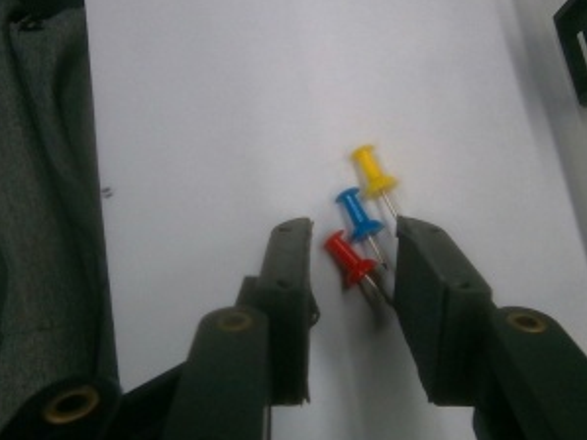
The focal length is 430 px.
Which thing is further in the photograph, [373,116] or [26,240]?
[26,240]

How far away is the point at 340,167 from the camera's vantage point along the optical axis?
0.382 ft

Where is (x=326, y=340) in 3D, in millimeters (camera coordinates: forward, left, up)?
(109, -9, -31)

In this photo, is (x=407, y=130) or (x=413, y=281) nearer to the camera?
(x=413, y=281)

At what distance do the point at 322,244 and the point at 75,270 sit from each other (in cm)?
12.8

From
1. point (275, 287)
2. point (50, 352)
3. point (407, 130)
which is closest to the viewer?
point (275, 287)

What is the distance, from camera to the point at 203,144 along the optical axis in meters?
0.121

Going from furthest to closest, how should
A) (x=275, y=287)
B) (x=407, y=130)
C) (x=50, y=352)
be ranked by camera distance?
(x=50, y=352) → (x=407, y=130) → (x=275, y=287)

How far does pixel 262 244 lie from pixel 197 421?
0.220 feet

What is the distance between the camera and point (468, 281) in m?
0.067

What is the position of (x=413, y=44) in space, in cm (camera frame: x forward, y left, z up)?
(12.1, -3.4, 5.0)

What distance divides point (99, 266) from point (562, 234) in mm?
181

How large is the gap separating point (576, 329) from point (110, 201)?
0.128 m

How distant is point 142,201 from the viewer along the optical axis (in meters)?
0.119

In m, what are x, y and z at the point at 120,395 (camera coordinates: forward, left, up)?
(0.059, 0.024, -0.024)

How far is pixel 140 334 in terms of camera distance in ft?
0.372

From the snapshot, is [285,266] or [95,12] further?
[95,12]

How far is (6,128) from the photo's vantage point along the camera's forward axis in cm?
19.4

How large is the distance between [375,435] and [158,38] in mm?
125

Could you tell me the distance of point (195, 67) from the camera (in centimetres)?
12.5

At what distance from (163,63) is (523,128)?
10.3cm

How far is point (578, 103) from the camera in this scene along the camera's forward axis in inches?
4.28

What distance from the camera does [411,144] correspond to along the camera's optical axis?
4.57 inches
